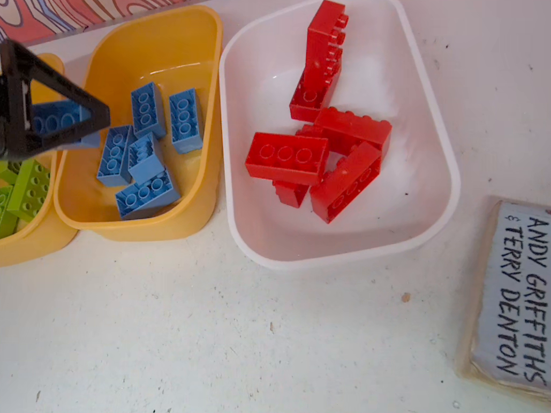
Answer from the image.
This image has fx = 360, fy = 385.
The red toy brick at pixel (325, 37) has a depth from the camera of 29.4 cm.
